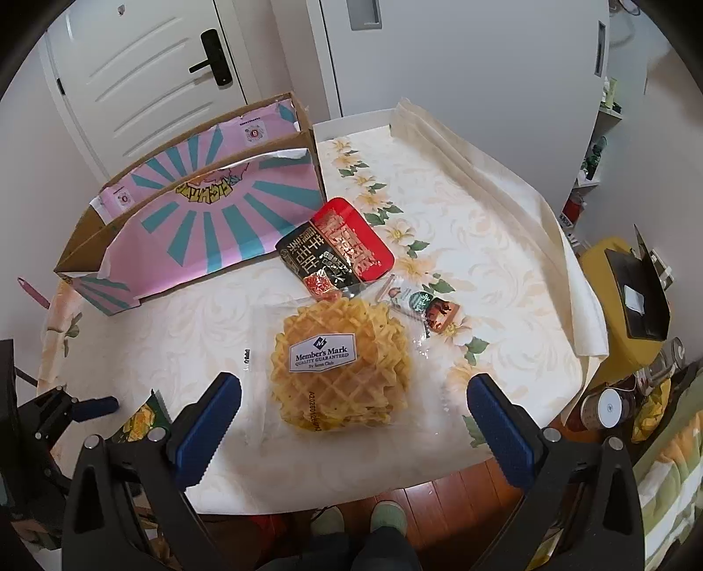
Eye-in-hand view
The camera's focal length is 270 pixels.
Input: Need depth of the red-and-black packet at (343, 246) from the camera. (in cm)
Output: 20.0 centimeters
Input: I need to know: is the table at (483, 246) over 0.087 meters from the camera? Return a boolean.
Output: true
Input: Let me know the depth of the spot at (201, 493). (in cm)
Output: 13.0 centimeters
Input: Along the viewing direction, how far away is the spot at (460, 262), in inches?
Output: 8.0 inches
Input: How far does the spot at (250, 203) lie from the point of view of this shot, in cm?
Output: 18.9 centimeters
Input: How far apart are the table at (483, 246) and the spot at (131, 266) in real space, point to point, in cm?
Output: 31.9 centimeters
